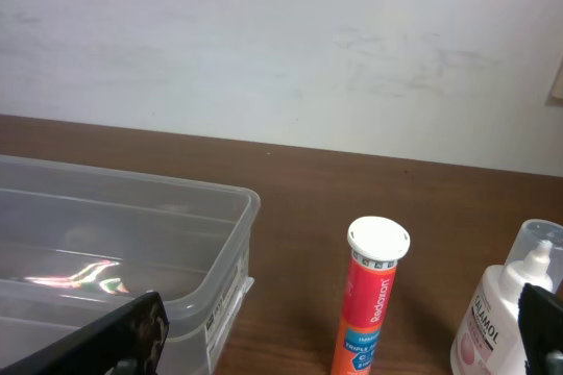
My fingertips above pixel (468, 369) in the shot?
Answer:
Yes
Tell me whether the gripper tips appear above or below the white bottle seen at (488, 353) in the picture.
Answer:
Above
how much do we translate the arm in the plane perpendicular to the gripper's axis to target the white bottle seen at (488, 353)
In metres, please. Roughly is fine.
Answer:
Right 0.10 meters / down 0.12 meters
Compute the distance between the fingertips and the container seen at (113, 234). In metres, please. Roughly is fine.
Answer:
0.30 meters
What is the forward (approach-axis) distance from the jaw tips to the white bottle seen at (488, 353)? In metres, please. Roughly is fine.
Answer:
0.08 meters
